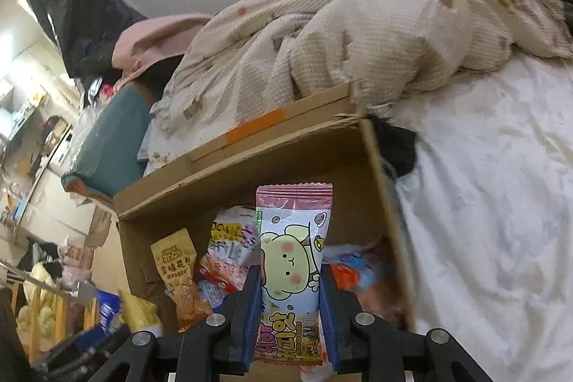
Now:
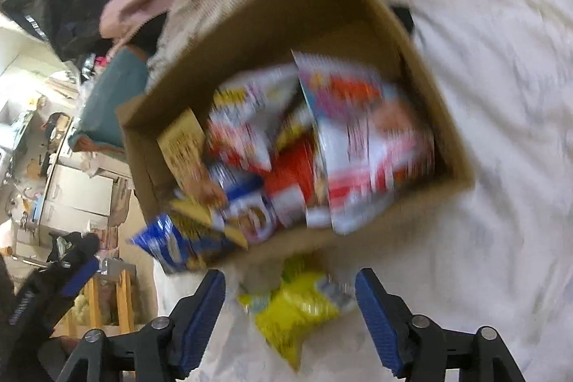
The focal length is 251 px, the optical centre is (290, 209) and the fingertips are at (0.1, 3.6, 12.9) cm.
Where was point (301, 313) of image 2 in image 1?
out of view
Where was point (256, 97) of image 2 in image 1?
[252, 239]
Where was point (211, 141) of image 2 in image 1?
[206, 266]
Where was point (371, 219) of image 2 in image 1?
[332, 376]
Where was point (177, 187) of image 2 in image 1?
[167, 291]
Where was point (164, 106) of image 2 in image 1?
[159, 210]
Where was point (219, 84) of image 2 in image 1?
[217, 214]
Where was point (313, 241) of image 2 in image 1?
out of view
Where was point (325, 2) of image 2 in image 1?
[333, 153]
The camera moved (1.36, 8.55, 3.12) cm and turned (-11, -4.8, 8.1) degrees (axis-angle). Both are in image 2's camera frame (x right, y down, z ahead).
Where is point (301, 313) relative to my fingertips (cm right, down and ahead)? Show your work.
Same point in image 1: out of view, so can't triangulate
Depth ≈ 18.2 cm
Right of the camera ≈ 0.9 cm
Down from the camera ≈ 8.1 cm
From the fingertips = (right, down, depth) - fingertips = (0.9, 8.1, 18.2) - (0.1, 3.6, 12.9) = (0.8, 4.5, 5.3) cm
Between the fingers? no
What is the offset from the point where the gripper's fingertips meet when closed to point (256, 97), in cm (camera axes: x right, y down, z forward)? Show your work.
Same point in image 1: (252, 239)
Lens distortion: too large to triangulate
Depth ≈ 19.8 cm
Right of the camera ≈ -2.9 cm
Down from the camera ≈ -9.6 cm
From the fingertips = (right, down, depth) - fingertips = (-2.9, -9.6, 19.8) - (0.1, 3.6, 12.9) = (-3.0, -13.2, 6.9) cm
Between the fingers? no
